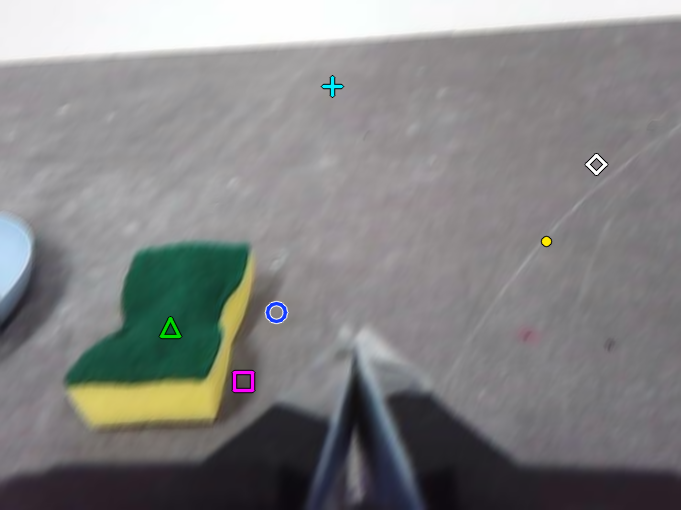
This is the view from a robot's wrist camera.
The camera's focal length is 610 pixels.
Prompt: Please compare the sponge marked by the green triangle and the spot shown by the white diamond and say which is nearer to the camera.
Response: the sponge marked by the green triangle

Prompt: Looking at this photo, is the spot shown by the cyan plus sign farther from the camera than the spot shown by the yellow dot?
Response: yes

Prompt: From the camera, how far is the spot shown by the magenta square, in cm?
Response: 31.0cm

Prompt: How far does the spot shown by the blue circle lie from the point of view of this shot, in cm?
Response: 34.8cm

